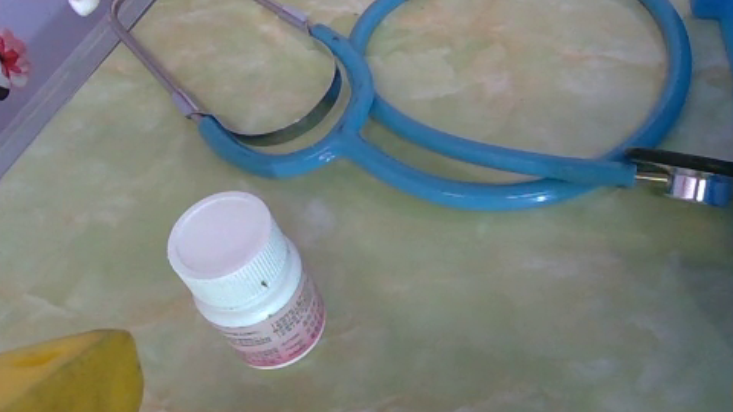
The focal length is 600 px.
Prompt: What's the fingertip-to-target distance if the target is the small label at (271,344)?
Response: About 81 millimeters straight-line.

